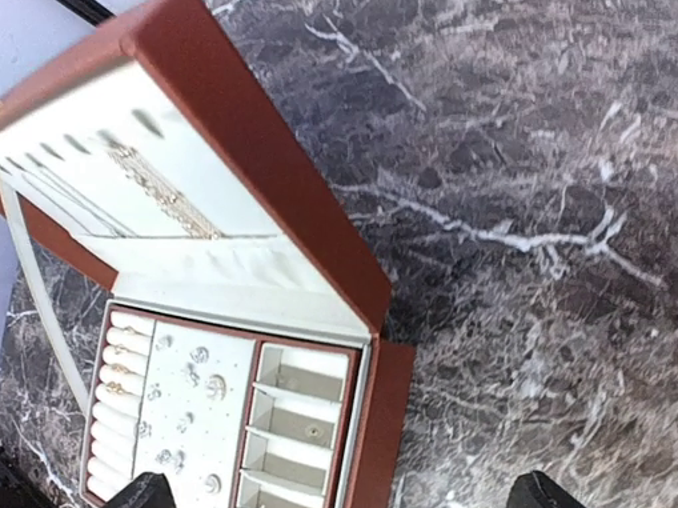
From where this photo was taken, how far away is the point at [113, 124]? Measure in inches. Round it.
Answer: about 6 in
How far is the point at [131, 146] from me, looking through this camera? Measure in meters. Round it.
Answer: about 0.16 m
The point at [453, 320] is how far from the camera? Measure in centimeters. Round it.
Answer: about 26 cm
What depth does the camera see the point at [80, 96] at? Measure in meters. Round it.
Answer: about 0.14 m
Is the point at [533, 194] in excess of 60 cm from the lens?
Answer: no
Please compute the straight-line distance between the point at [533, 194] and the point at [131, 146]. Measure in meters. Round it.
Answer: about 0.22 m
